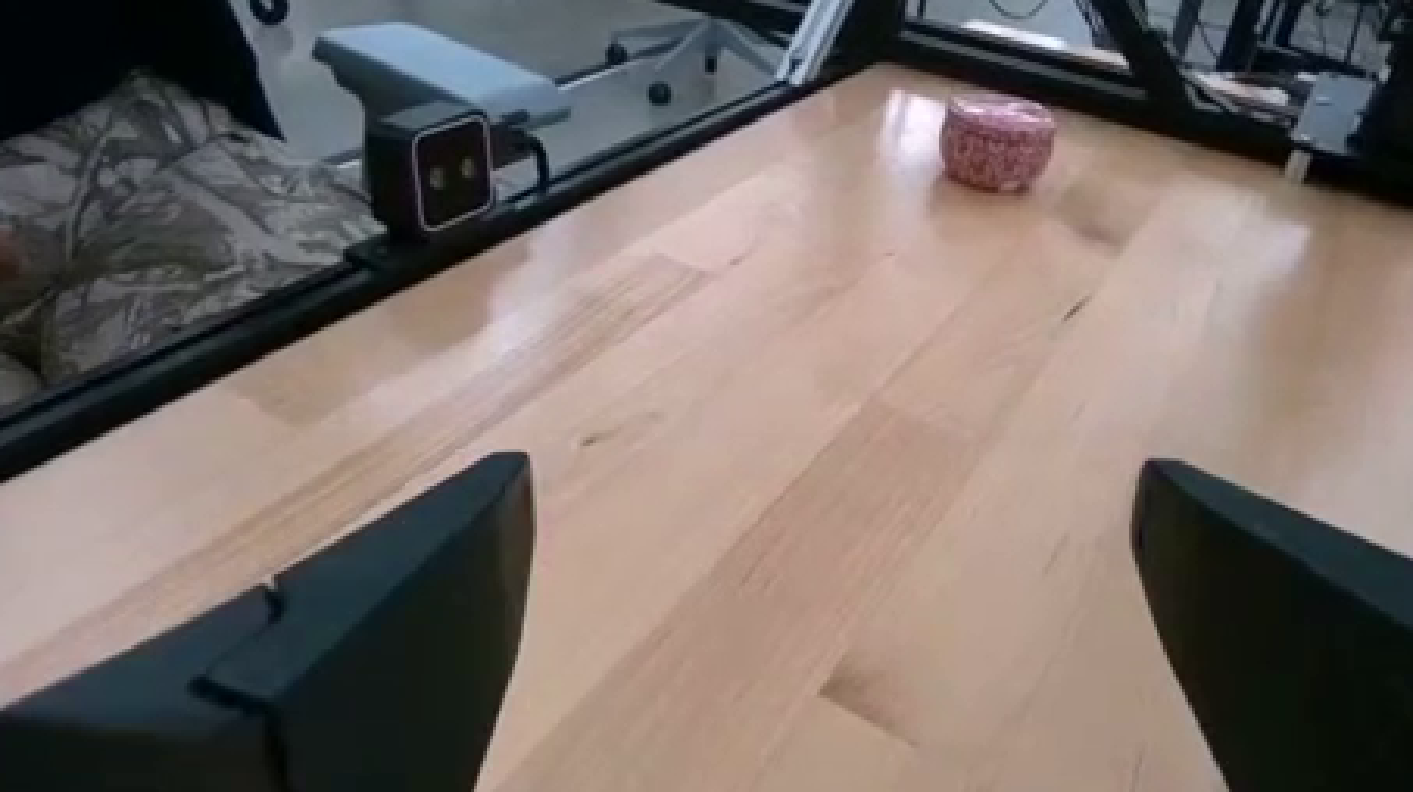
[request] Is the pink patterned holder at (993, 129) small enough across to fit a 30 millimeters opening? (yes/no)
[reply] No.
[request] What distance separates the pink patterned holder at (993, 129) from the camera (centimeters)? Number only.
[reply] 54.2
